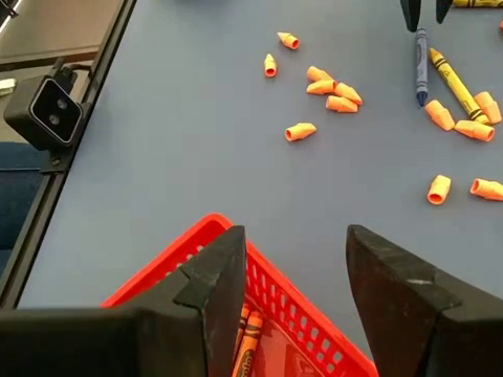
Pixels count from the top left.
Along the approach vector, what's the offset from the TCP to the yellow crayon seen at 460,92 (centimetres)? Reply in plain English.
17.6cm ahead.

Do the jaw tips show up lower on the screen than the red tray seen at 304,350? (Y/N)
N.

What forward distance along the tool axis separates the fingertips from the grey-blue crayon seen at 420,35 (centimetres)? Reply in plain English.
24.5cm forward.

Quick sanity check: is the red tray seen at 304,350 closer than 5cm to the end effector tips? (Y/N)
N

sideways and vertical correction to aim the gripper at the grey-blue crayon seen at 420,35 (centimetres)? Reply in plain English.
Adjust 13.2cm right and 7.8cm up.

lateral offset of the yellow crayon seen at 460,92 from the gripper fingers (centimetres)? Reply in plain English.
Looks like 14.1cm right.

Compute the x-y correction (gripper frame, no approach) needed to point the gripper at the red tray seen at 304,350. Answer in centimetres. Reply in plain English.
The gripper should go 1.0cm right and 9.2cm down.

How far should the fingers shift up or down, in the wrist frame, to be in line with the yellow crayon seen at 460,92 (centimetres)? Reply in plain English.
It's 3.3cm up.

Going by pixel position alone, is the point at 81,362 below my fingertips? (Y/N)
Y.

